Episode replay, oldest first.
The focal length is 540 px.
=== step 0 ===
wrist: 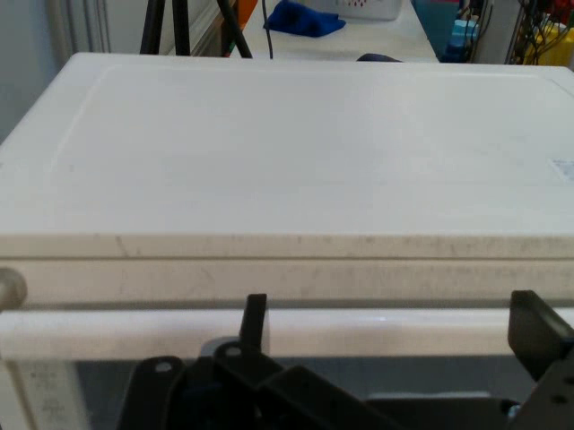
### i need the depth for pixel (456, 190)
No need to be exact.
That's 35 cm.

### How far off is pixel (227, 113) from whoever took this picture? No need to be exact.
Roughly 44 cm from the viewpoint.

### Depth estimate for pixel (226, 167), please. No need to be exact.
36 cm.

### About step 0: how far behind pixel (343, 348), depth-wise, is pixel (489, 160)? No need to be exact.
The gap is 11 cm.

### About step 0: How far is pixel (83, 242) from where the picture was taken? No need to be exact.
It's roughly 30 cm from the lens.

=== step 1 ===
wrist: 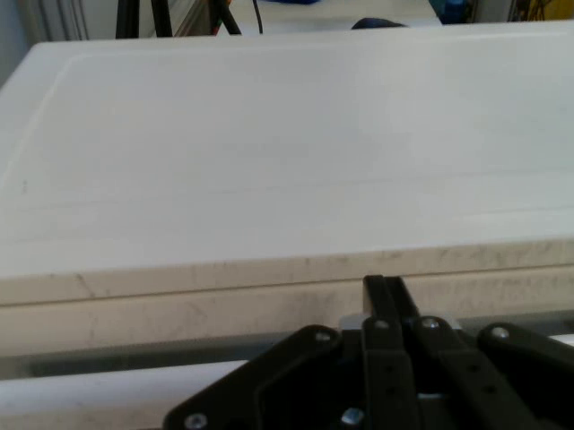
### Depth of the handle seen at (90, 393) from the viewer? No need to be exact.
I'd estimate 21 cm.

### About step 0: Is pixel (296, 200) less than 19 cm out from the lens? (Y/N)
N

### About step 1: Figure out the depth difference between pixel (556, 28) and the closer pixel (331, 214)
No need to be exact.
Around 22 cm, I think.

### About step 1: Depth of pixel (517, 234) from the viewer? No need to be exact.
25 cm from the camera.

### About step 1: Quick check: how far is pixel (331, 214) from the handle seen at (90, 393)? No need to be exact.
It comes to 13 cm.

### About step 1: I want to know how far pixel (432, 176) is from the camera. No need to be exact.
That's 29 cm.

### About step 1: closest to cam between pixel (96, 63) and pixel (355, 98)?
Pretty sure it's pixel (355, 98).

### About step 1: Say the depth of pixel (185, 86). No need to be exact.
Roughly 39 cm.

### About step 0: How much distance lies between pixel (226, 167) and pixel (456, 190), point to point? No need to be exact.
About 15 cm.

